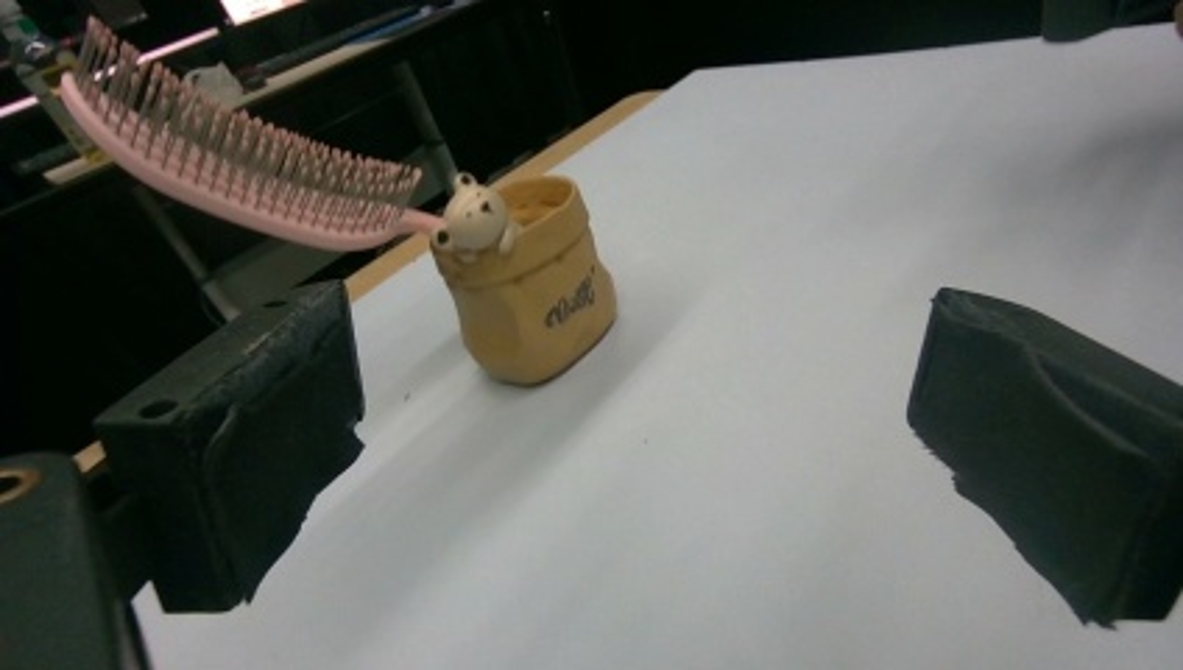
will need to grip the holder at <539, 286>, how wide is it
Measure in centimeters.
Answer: 7.1
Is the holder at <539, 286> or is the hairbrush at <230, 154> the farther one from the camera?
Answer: holder
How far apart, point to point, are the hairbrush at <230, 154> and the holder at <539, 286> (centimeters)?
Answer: 13.1
